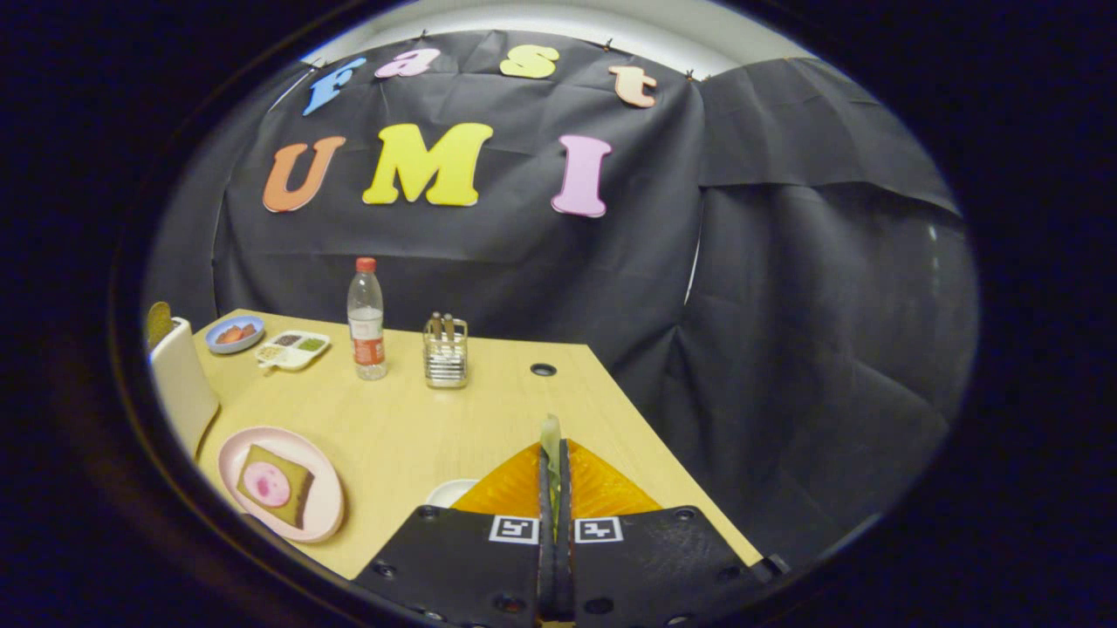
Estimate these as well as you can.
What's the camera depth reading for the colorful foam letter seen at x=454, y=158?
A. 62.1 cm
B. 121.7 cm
A
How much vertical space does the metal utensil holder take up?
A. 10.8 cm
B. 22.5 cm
A
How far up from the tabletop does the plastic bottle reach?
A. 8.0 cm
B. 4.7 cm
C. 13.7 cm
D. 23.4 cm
D
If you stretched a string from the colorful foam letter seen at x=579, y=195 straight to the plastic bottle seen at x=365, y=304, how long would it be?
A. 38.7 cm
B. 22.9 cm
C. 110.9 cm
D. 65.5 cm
D
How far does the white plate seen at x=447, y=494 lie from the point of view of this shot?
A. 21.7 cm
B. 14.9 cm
A
